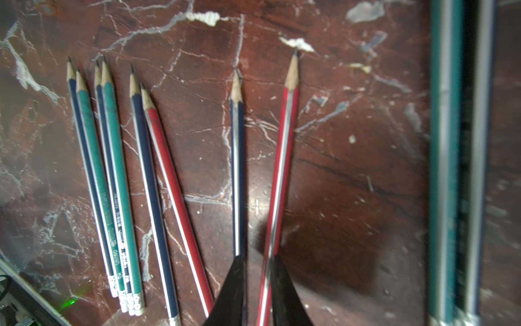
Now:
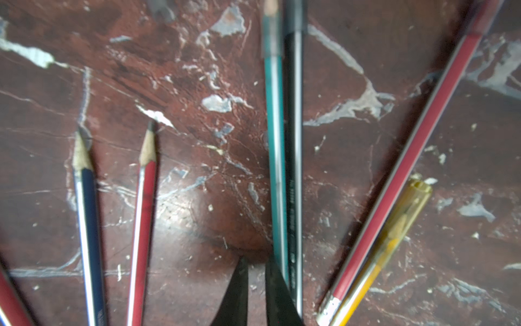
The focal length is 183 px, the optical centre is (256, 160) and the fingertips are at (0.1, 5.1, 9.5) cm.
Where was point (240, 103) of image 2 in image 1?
[396, 2]
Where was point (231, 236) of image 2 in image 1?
[379, 176]
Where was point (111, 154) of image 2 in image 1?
[256, 90]
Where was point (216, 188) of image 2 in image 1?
[360, 115]
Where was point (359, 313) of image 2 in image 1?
out of view
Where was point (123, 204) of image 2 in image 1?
[263, 138]
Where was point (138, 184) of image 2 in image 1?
[284, 111]
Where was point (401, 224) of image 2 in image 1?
out of view
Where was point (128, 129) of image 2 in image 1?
[271, 63]
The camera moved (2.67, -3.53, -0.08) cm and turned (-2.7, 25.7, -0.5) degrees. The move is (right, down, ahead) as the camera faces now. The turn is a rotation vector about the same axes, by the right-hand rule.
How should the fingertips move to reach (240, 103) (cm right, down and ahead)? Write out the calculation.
Match in image 1: (396, 2)
Lens distortion: small
With the camera's turn undone = (396, 2) rotated by (2.7, -25.7, 0.5) degrees = (298, 20)
Parallax in y = 20 − 103 = -83 px
Pixels from centre = 20 − 160 = -140 px
Depth = (focal length × move down − pixels from centre × move ahead) ÷ parallax = (183 × (-3.53) − (-140) × (-0.08)) ÷ (-83) = (-645.99 − 11.2) ÷ (-83) = -657.19 ÷ (-83) = 7.9 cm
Right of the camera ≈ -0.7 cm
Down from the camera ≈ -2.3 cm
Offset = (right, down, depth) − fingertips = (-0.7, -2.3, 7.9) − (0.1, 5.1, 9.5) = (-0.8, -7.4, -1.6) cm
Would the fingertips close on that exact spot? no
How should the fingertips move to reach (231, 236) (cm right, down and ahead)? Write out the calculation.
Match in image 1: (379, 176)
Lens distortion: small
With the camera's turn undone = (379, 176) rotated by (2.7, -25.7, 0.5) degrees = (282, 166)
Parallax in y = 166 − 236 = -70 px
Pixels from centre = 166 − 160 = 6 px
Depth = (focal length × move down − pixels from centre × move ahead) ÷ parallax = (183 × (-3.53) − 6 × (-0.08)) ÷ (-70) = (-645.99 − (-0.48)) ÷ (-70) = -645.51 ÷ (-70) = 9.2 cm
Right of the camera ≈ -1.2 cm
Down from the camera ≈ 3.6 cm
Offset = (right, down, depth) − fingertips = (-1.2, 3.6, 9.2) − (0.1, 5.1, 9.5) = (-1.3, -1.5, -0.3) cm
Would the fingertips close on that exact spot? maybe
